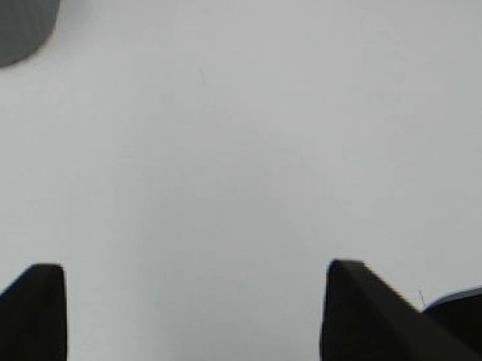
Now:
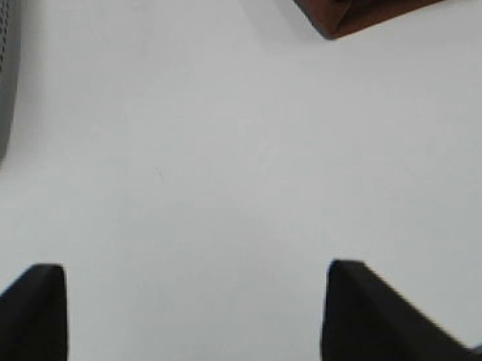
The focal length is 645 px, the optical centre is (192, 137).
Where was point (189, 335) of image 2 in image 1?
[215, 233]
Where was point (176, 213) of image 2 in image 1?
[215, 116]
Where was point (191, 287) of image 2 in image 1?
[222, 189]
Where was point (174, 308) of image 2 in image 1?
[204, 206]
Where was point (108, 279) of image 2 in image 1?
[143, 169]
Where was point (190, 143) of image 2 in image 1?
[238, 48]
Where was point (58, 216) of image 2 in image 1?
[100, 101]
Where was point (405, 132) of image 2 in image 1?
[455, 70]
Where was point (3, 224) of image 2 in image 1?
[46, 100]
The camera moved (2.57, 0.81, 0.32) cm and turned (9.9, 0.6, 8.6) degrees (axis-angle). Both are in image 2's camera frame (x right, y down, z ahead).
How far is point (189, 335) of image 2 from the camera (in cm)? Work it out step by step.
Match in image 1: (215, 233)
Lens distortion: small
Corrected for the turn = (215, 233) rotated by (-9.9, -0.6, -8.6) degrees = (232, 346)
Disparity in x = 232 - 189 = 43 px
Pixels from centre = 232 - 192 = 40 px
Depth = (focal length × move right - pixels from centre × move ahead) / disparity = (645 × 2.57 - 40 × 0.32) / 43 = (1657.65 - 12.8) / 43 = 1644.85 / 43 = 38.3 cm
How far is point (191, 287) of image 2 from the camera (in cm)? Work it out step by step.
Match in image 1: (222, 189)
Lens distortion: small
Corrected for the turn = (222, 189) rotated by (-9.9, -0.6, -8.6) degrees = (232, 299)
Disparity in x = 232 - 191 = 41 px
Pixels from centre = 232 - 192 = 40 px
Depth = (focal length × move right - pixels from centre × move ahead) / disparity = (645 × 2.57 - 40 × 0.32) / 41 = (1657.65 - 12.8) / 41 = 1644.85 / 41 = 40.1 cm
